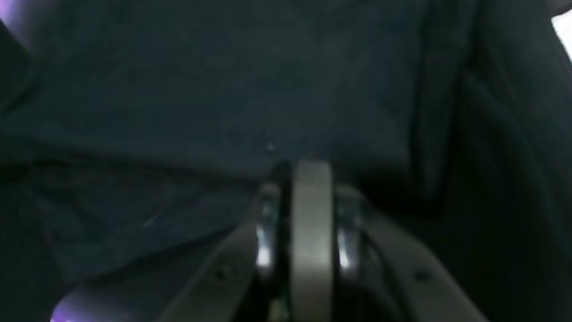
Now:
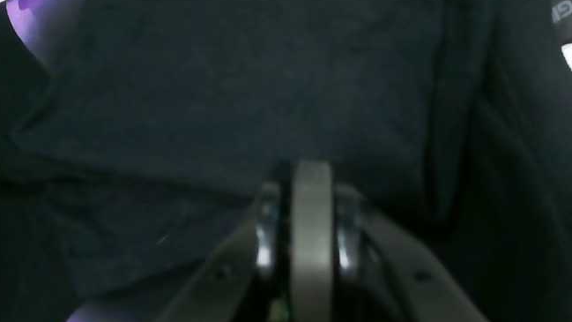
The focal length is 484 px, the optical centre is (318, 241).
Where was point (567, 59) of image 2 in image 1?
[556, 31]
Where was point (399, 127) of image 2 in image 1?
[390, 109]
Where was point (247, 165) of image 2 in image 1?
[237, 150]
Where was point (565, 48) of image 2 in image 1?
[555, 20]
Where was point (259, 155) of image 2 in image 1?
[249, 140]
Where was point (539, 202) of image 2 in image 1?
[532, 183]
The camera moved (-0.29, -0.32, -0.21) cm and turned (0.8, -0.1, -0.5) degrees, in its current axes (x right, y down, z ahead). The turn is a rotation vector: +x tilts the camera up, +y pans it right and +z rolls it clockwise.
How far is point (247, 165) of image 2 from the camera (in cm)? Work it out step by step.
In image 1: (237, 150)
Lens distortion: small
With the camera's turn undone = (237, 150) rotated by (-0.8, 0.1, 0.5) degrees = (239, 156)
Parallax in y = 156 − 165 = -9 px, too small to triangulate
Depth ≈ 19.4 cm
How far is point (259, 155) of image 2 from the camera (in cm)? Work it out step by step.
In image 1: (249, 140)
Lens distortion: small
With the camera's turn undone = (249, 140) rotated by (-0.8, 0.1, 0.5) degrees = (251, 146)
Parallax in y = 146 − 155 = -9 px, too small to triangulate
Depth ≈ 19.2 cm
